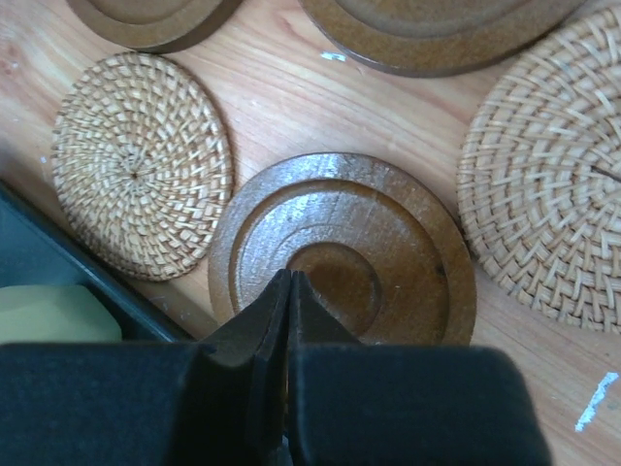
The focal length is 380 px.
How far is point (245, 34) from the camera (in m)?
0.153
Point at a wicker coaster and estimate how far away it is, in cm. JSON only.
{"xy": [141, 159], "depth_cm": 18.2}
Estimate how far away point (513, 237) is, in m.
0.130
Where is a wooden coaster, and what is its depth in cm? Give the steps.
Position in the image: (345, 218)
Edges: (217, 228), (471, 263)
Apparent size = sqrt((471 - 217)^2 + (263 - 228)^2) = 256 px
Actual size: about 10.1 cm
Distance from the camera = focal length * actual size / apparent size = 380 * 10.1 / 256 = 15.0 cm
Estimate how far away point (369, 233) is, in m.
0.139
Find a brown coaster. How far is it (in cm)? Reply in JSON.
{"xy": [162, 26], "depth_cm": 15.5}
